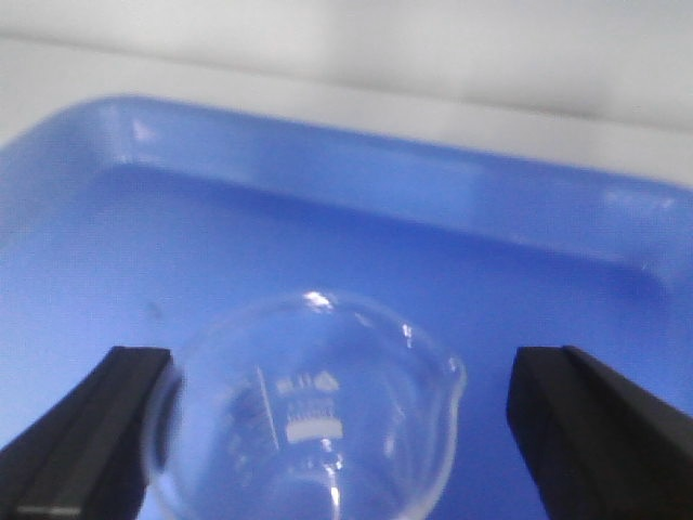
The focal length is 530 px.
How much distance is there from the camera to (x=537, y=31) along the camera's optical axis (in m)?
0.325

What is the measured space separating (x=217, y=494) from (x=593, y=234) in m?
0.192

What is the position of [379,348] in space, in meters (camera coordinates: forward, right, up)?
(0.214, 0.013, -0.042)

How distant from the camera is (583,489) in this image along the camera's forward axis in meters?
0.075

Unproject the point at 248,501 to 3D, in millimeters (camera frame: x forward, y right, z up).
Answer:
(172, -31, -82)

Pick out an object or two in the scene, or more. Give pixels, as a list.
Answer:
- beaker (308,417)

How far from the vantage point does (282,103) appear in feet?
1.241

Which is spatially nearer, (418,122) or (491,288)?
(491,288)

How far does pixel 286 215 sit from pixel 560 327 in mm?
140

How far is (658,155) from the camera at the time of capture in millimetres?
315

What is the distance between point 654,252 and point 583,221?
0.032m

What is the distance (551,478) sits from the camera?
0.289 ft

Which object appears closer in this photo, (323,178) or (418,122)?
(323,178)

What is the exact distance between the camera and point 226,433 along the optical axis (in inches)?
7.36

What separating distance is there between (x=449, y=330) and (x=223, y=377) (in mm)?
92

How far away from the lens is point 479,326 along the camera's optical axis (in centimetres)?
22.2

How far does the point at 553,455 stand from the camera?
8.7cm

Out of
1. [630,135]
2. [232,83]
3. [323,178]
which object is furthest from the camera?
[232,83]
